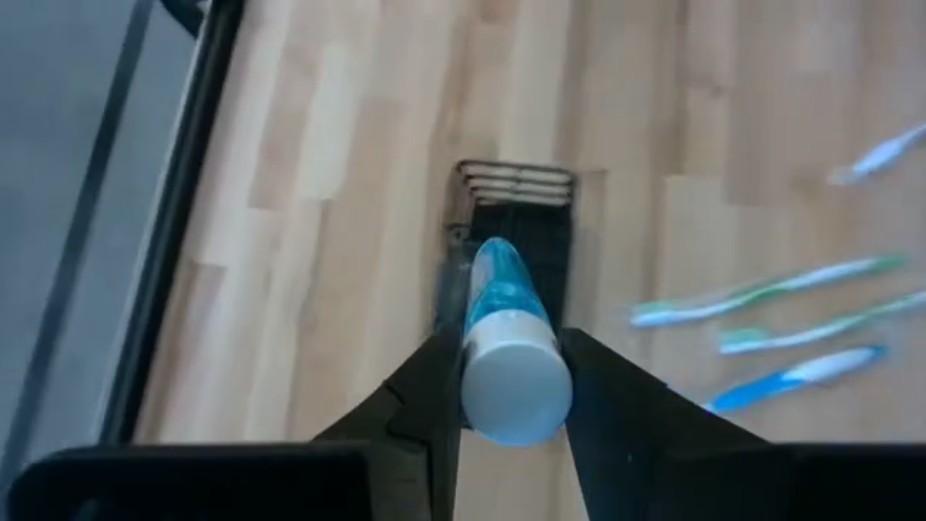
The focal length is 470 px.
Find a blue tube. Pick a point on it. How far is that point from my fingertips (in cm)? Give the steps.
Where the fingertips would meet: at (510, 346), depth ~ 11.0 cm
Blue tube: at (505, 340), depth ~ 8.6 cm
Ahead = object depth - fingertip depth = 8.6 - 11.0 = -2.4 cm
Right of the fingertips ~ -0.3 cm
Down from the fingertips ~ -0.5 cm
Straight-line distance = sqrt(ahead**2 + right**2 + down**2) = sqrt((-2.4)**2 + (-0.3)**2 + (-0.5)**2) = 2.5 cm
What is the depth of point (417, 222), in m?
0.387
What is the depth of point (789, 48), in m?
0.372
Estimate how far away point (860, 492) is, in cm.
3.6
